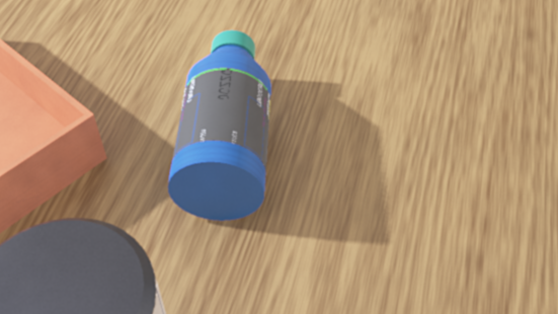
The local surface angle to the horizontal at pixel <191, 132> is 32 degrees.
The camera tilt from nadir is 40 degrees.
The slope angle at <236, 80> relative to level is 17 degrees.
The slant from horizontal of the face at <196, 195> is 90 degrees.
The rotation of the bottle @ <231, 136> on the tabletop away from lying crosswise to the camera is 88 degrees.
